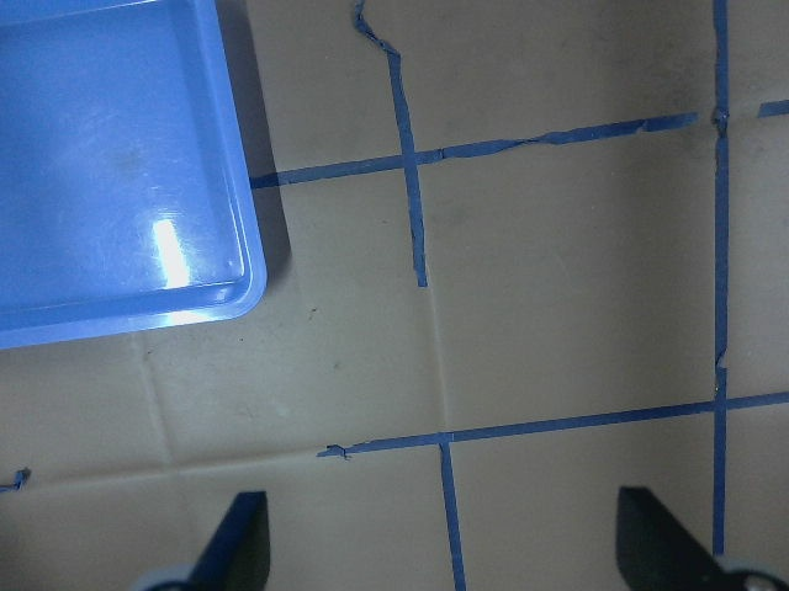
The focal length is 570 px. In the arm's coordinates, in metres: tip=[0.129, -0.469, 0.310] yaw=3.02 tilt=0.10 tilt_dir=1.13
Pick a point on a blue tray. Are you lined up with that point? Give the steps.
Blue tray: pixel (130, 224)
Going straight down, the gripper lands at: (424, 294)
Offset right in the picture ≈ -0.235 m
Offset up in the picture ≈ 0.061 m
Picture right, in the arm's axes = (cos(yaw), sin(yaw)) = (cos(3.02), sin(3.02)) = (-0.993, 0.121)
Picture up, in the arm's axes = (-sin(yaw), cos(yaw)) = (-0.121, -0.993)
Move = offset right × picture right + offset up × picture up = -0.235 × (-0.993, 0.121) + 0.061 × (-0.121, -0.993) = (0.226, -0.089) m
Goal = tip + move = (0.129, -0.469) + (0.226, -0.089) = (0.355, -0.558) m
Length of the move = √(0.226² + (-0.089)²) = 0.243 m
Lined up (within 0.02 m)? 0.243 ≥ 0.02, so no
